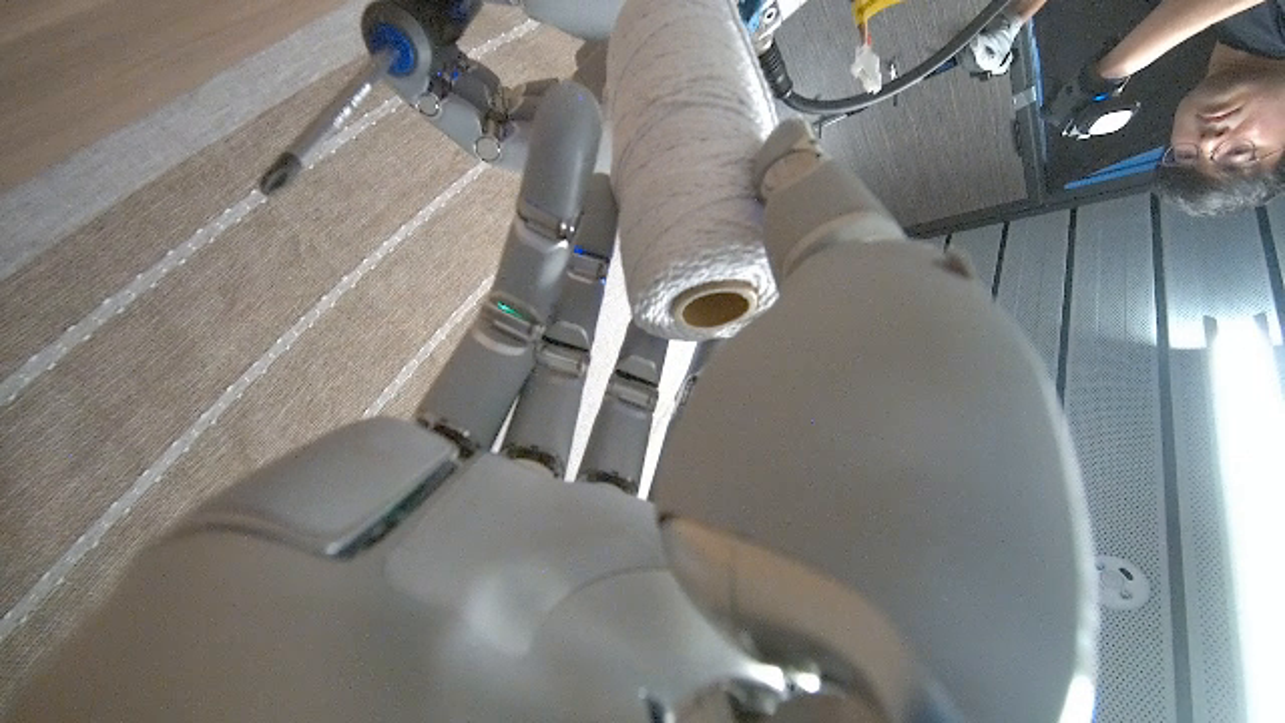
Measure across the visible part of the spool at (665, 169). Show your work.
Physical size: about 4.1 cm
Opposite edges: (611, 169), (759, 169)
Size in the image = 759 - 611 = 148 px
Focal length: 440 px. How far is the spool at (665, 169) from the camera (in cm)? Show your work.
Depth = focal length * physical size / size in the image = 440 * 4.1 / 148 = 12.2 cm
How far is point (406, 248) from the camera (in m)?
0.541
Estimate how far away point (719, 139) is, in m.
0.115
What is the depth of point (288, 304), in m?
0.463
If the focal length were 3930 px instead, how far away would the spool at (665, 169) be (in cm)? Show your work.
Depth = focal length * physical size / size in the image = 3930 * 4.1 / 148 = 108.9 cm
